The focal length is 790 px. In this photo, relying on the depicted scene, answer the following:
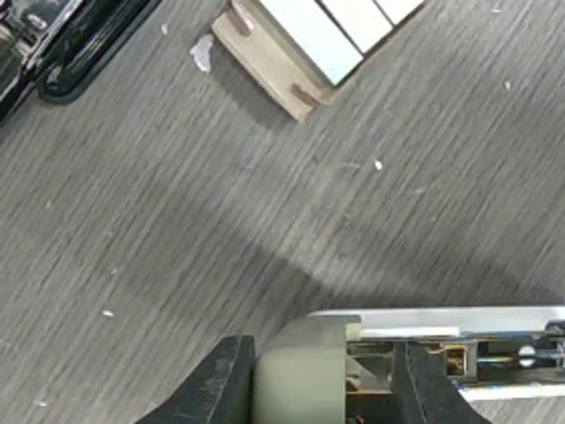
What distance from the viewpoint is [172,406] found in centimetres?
10.5

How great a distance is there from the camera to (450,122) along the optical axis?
25.2 cm

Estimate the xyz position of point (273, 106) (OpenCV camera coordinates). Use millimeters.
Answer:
(-2, -32, 243)

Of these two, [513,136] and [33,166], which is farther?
[513,136]

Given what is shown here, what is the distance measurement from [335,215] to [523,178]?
64 millimetres

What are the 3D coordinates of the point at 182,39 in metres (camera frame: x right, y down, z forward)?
(-0.029, -0.050, 0.237)

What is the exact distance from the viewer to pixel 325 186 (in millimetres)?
248

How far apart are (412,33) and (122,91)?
9.0cm

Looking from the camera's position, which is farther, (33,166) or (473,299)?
(473,299)

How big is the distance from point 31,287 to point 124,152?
0.160ft

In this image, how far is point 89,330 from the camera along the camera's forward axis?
24.2cm

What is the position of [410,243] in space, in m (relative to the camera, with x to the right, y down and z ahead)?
(0.042, 0.010, 0.255)

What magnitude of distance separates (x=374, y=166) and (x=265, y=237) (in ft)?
0.13

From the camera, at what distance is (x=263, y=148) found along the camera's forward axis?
244 mm

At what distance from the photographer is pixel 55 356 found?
242mm

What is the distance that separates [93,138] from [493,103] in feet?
0.41

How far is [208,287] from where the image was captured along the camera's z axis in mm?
246

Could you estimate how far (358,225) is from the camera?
25.1 centimetres

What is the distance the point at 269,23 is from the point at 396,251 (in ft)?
0.27

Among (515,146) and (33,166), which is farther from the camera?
(515,146)

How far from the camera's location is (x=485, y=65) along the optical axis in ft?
0.82
